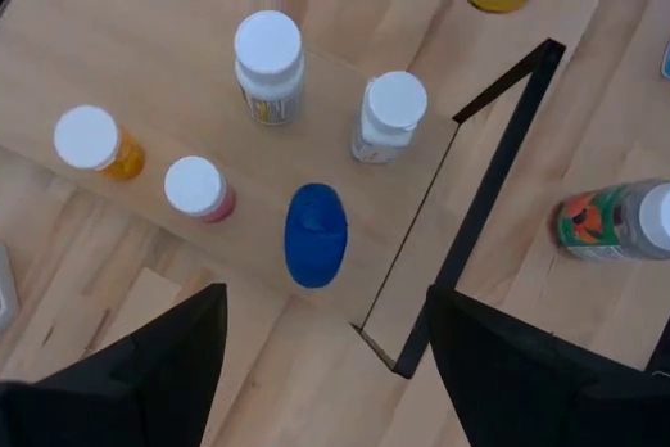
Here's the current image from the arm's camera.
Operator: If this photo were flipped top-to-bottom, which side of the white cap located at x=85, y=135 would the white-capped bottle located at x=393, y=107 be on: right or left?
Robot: right
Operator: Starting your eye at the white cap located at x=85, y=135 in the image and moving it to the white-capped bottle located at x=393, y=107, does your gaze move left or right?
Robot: right
